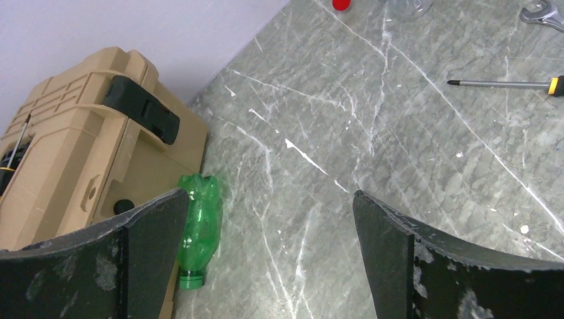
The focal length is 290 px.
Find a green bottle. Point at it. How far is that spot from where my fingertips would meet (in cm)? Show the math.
Where the fingertips would meet: at (269, 195), depth ≈ 14.9 cm
Green bottle: at (200, 235), depth ≈ 40.2 cm
Ahead = object depth − fingertip depth = 40.2 − 14.9 = 25.3 cm
Right of the fingertips ≈ -10.7 cm
Down from the fingertips ≈ 8.7 cm
Distance = √(ahead² + right² + down²) = √(25.3² + (-10.7)² + 8.7²) = 28.8 cm
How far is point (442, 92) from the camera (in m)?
0.367
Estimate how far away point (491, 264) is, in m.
0.055
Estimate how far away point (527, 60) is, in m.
0.335
